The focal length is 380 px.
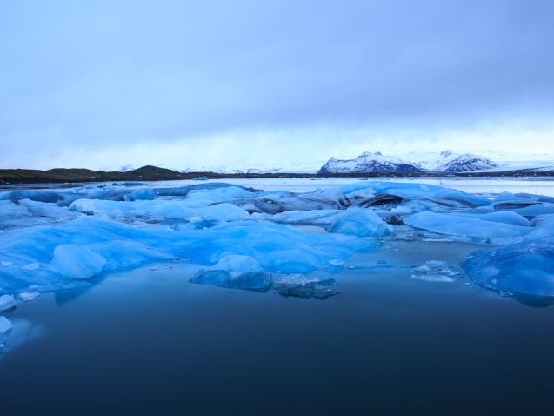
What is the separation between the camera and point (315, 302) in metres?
3.62

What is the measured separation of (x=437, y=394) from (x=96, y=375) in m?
2.01

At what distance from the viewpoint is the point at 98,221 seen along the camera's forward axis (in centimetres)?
642

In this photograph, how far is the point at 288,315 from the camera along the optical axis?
3279 millimetres

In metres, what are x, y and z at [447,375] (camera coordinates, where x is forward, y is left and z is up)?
(2.28, -1.02, -1.00)

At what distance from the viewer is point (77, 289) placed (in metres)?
4.18

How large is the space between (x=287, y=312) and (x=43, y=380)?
1856mm

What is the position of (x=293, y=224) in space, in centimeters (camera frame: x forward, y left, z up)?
(961, -41, -41)

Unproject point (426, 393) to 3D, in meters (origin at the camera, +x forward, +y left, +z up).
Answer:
(2.09, -0.82, -1.02)

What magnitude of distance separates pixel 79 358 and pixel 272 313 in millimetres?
1522

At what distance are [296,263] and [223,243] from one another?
157 centimetres

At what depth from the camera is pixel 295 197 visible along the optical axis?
14.2 metres

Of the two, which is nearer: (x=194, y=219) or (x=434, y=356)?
(x=434, y=356)

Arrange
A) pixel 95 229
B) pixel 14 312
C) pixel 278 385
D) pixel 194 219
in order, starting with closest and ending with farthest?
pixel 278 385 < pixel 14 312 < pixel 95 229 < pixel 194 219

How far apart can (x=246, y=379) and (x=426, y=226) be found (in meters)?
6.94

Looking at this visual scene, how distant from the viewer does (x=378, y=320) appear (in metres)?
3.15

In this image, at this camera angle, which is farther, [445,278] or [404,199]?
[404,199]

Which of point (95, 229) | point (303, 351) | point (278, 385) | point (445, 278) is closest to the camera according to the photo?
point (278, 385)

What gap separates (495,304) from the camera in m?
3.52

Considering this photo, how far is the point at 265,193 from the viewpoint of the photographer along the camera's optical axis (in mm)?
17431

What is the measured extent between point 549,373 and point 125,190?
21.6 meters

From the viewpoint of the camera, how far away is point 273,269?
16.1 ft

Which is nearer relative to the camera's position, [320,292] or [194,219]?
[320,292]
